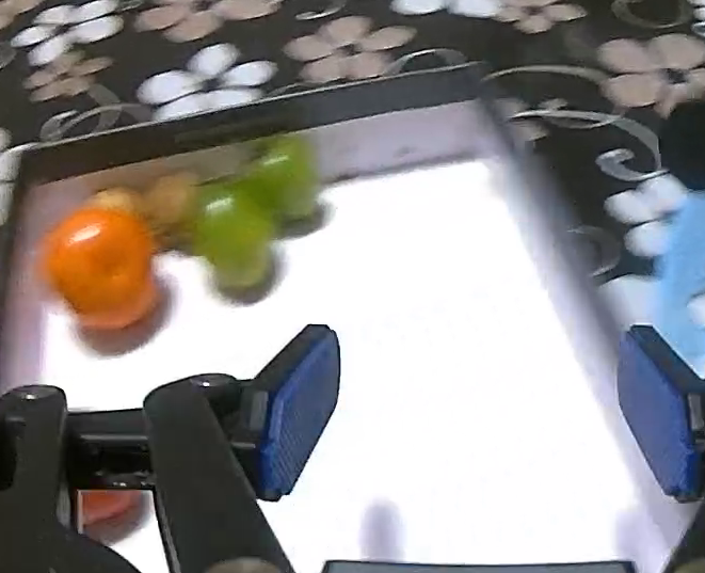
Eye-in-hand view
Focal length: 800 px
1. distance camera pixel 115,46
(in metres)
0.377 metres
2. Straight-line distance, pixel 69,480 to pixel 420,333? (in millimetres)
172 millimetres
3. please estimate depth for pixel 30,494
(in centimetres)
7.8 centimetres
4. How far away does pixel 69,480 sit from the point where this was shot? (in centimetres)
9.2 centimetres
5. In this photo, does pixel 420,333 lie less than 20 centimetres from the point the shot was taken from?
no
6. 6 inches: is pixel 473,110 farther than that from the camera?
yes
